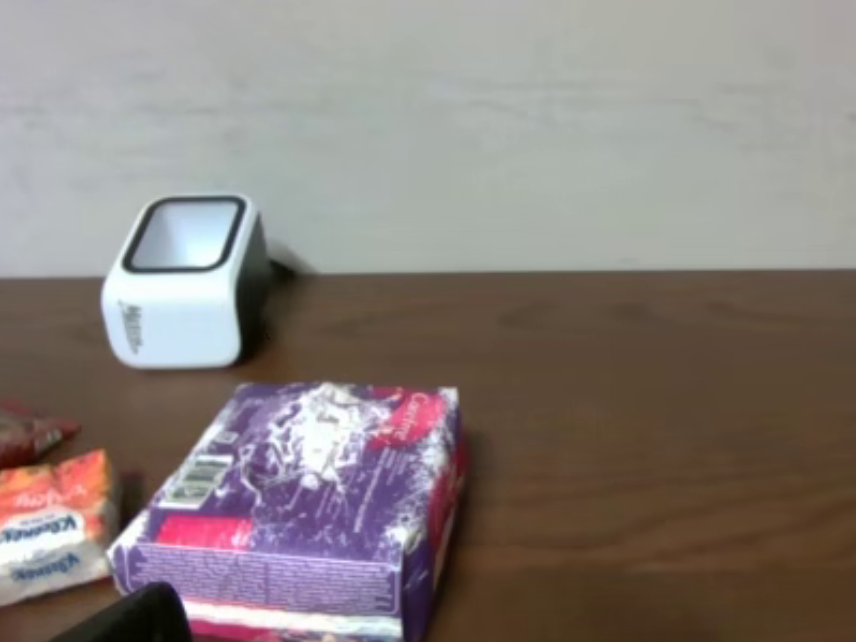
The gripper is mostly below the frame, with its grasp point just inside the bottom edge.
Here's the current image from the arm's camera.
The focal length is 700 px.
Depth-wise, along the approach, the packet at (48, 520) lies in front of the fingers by 6.9 inches.
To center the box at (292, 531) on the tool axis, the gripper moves 3.4 inches to the left and 3.5 inches down.
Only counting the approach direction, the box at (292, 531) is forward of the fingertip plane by 5.5 inches.
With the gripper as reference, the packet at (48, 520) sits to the left.
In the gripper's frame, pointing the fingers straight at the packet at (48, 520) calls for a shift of 8.2 inches to the left and 4.3 inches down.
